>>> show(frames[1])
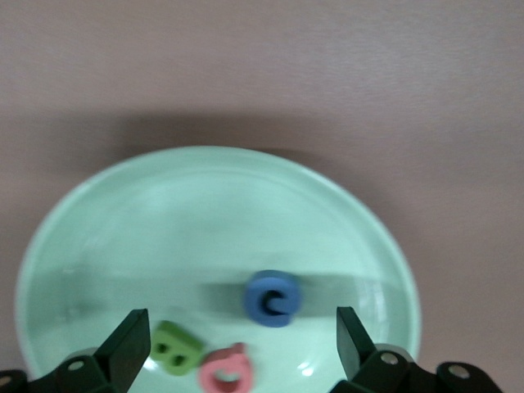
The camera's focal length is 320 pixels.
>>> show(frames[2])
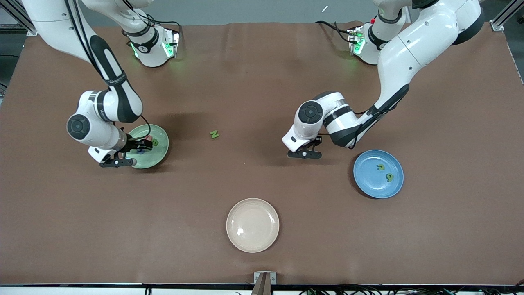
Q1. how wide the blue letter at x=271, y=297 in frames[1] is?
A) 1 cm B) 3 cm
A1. B

